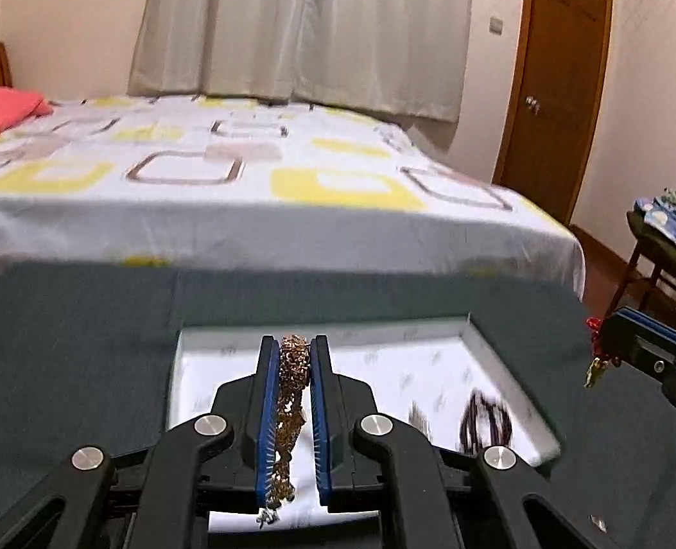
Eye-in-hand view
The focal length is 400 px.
Which has the larger distance to the camera, pixel column 176, row 143 or pixel column 615, row 162? Answer in a sentence.
=> It's pixel column 615, row 162.
Which is nearer to the camera, would you say: pixel column 431, row 148 or pixel column 242, row 1? Answer in a sentence.
=> That would be pixel column 242, row 1.
Of pixel column 212, row 99 and pixel column 78, row 282, which lies nearer to the camera? Tell me briefly.
=> pixel column 78, row 282
